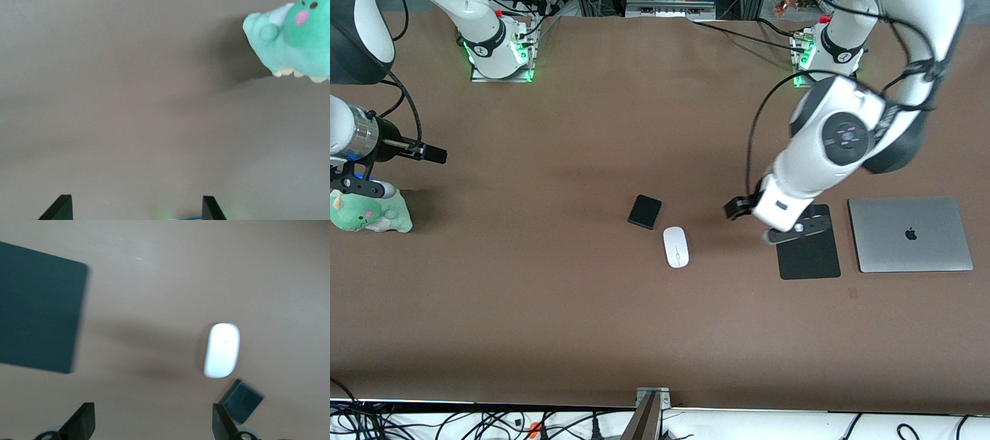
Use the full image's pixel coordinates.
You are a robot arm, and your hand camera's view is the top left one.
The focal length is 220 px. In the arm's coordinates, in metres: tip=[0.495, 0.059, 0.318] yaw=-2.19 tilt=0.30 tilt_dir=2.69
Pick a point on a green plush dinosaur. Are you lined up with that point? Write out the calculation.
Green plush dinosaur: at (295, 34)
Spot straight below the gripper: (138, 86)
Gap right in the image ≈ 0.214 m
Gap up in the image ≈ 0.107 m
Image right, in the arm's axes = (cos(yaw), sin(yaw)) = (cos(-2.19), sin(-2.19)) = (-0.580, -0.814)
Image up, in the arm's axes = (-sin(yaw), cos(yaw)) = (0.814, -0.580)
Move = gap right × image right + gap up × image up = 0.214 × (-0.580, -0.814) + 0.107 × (0.814, -0.580) = (-0.037, -0.236) m
New position = tip + move = (0.495, 0.059) + (-0.037, -0.236) = (0.458, -0.177) m
Distance to move = √((-0.037)² + (-0.236)²) = 0.239 m
Lined up (within 0.02 m)? 0.239 ≥ 0.02, so no
